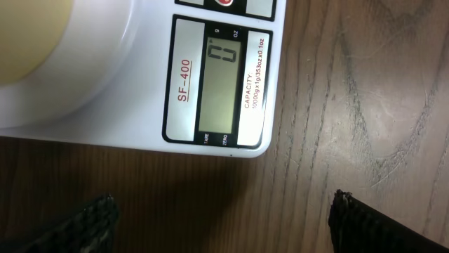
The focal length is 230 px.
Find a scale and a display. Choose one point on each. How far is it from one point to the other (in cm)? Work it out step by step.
Scale: pixel (183, 92), depth ~ 12.4 cm
Display: pixel (222, 64), depth ~ 12.7 cm
Offset in the image plane ~ 2.6 cm
Depth offset = 12.7 - 12.4 = 0.3 cm
Straight-line distance = sqrt(offset in the image plane**2 + depth offset**2) = sqrt(2.6**2 + 0.3**2) = 2.6 cm
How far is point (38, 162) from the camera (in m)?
0.143
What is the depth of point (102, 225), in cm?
8.9
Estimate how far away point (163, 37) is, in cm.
12.1
